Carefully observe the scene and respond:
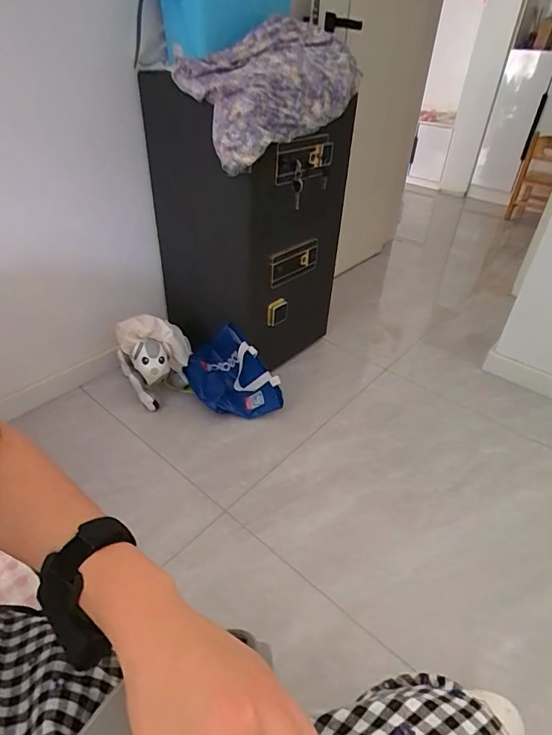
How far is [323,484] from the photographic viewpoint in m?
1.166

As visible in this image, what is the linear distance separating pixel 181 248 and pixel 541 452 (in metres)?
1.300

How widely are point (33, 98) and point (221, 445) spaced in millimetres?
1277

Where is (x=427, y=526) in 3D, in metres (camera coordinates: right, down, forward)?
(0.382, 0.403, 1.092)

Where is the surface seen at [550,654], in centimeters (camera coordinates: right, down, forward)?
(55.0, 57.5, 86.6)

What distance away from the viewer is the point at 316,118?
102.2 cm

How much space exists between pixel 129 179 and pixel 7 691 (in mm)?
1384

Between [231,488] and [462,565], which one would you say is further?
[231,488]

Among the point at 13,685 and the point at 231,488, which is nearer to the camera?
the point at 13,685

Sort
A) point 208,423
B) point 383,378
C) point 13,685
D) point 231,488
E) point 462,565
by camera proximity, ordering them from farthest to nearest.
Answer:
1. point 383,378
2. point 208,423
3. point 231,488
4. point 462,565
5. point 13,685

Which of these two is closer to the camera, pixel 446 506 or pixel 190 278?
pixel 446 506

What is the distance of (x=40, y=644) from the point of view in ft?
1.107

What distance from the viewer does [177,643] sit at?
24.8 centimetres

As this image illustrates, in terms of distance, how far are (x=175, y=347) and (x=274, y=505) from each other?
1.793 feet

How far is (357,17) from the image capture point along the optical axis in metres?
1.196

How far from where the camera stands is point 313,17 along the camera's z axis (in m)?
1.146

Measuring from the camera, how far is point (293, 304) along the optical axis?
165.5cm

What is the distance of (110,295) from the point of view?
164.7 cm

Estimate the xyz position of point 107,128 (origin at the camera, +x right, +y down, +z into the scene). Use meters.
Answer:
(-0.515, -0.729, 1.316)

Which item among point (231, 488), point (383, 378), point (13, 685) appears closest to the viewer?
point (13, 685)

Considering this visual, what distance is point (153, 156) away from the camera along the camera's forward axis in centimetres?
125.5

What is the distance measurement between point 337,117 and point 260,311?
1.896 ft

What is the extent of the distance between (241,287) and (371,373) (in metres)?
0.622
